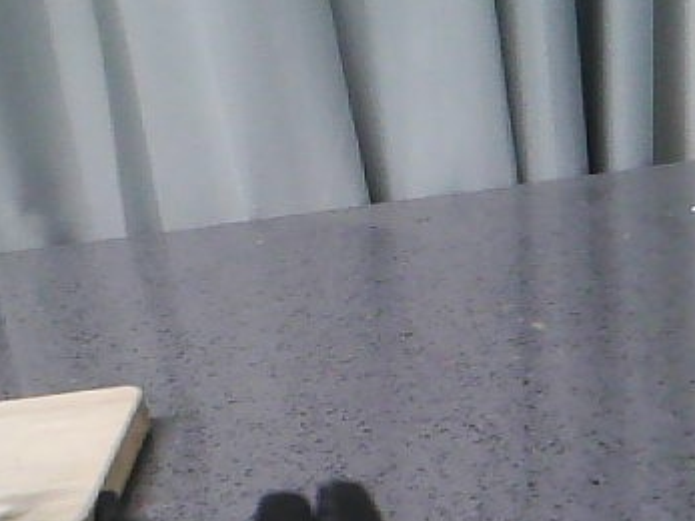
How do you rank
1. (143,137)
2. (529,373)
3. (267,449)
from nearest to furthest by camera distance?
(267,449) < (529,373) < (143,137)

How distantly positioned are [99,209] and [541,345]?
1.378 ft

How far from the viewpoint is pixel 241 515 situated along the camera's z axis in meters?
0.33

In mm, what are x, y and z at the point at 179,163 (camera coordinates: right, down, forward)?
(-128, -74, 745)

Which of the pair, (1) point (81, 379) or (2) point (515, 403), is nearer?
(2) point (515, 403)

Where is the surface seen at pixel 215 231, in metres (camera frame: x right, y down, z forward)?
(-0.096, -0.021, 0.713)

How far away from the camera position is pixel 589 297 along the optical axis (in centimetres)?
49.0

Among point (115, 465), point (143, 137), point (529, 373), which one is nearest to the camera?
point (115, 465)

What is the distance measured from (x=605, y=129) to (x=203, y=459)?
46.7cm

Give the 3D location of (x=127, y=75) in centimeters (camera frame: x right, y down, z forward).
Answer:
(-16.5, -13.9, 73.7)

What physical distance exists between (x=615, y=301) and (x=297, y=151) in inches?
12.15

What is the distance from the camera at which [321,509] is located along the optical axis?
0.346ft

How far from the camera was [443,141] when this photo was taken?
28.43 inches

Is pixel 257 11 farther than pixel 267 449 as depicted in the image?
Yes

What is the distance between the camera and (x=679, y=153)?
743 millimetres

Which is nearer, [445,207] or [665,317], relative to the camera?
[665,317]

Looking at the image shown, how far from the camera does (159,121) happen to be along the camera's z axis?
0.74m

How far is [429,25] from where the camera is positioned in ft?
2.29

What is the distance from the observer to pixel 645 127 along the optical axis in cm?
73.2

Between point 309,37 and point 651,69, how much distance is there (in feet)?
0.82

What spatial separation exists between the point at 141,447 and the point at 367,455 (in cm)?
9.5

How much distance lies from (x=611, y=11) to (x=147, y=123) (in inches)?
13.64

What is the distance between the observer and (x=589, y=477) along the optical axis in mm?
329
